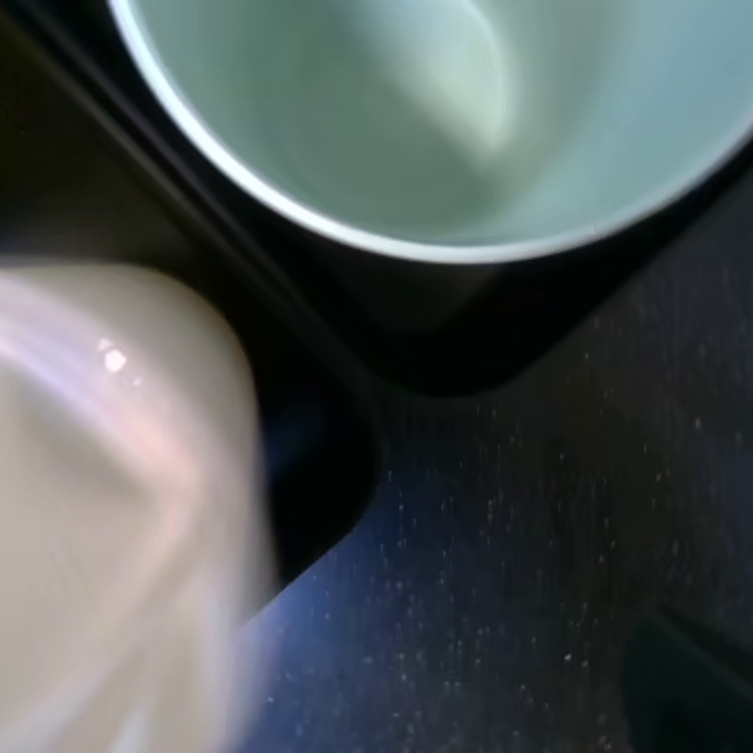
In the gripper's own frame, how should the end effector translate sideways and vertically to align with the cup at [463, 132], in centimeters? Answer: Go 3.5 cm right and 5.4 cm up.
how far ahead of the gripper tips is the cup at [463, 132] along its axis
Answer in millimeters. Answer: I'd say 86 mm.
